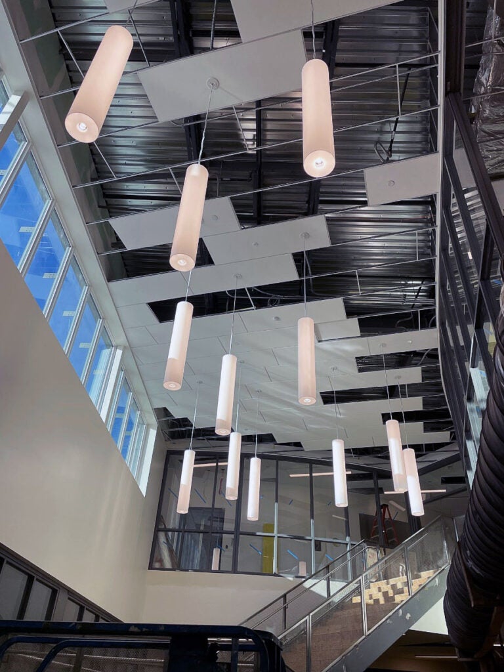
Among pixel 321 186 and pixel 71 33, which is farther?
pixel 321 186

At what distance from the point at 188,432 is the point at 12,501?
32.7 ft

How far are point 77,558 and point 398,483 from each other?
18.6ft

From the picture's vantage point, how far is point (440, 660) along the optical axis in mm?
12227

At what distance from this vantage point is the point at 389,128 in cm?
798

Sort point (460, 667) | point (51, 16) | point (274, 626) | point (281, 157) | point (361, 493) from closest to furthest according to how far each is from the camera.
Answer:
point (51, 16) → point (281, 157) → point (274, 626) → point (460, 667) → point (361, 493)

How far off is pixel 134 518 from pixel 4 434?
721cm

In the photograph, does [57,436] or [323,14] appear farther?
[57,436]

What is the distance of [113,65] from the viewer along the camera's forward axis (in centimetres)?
394

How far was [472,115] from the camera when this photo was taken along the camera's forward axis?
6.17 metres

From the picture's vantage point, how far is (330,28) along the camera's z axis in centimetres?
667

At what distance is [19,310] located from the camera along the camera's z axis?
647cm

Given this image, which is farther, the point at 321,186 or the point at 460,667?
the point at 460,667

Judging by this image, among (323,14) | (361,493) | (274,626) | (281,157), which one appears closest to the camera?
(323,14)

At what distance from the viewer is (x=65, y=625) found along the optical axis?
1.39m

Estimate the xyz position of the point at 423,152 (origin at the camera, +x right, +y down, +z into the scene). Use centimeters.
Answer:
(267, -286, 821)

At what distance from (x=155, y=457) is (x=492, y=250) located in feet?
39.0

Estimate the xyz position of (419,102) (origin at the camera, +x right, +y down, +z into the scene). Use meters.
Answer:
(2.41, -3.38, 7.62)

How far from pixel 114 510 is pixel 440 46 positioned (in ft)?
32.3

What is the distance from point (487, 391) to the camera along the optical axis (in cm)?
513

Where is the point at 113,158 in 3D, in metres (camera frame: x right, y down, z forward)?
(-2.26, -2.90, 8.60)

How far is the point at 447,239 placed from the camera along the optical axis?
7.27m

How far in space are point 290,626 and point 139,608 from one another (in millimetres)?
6025
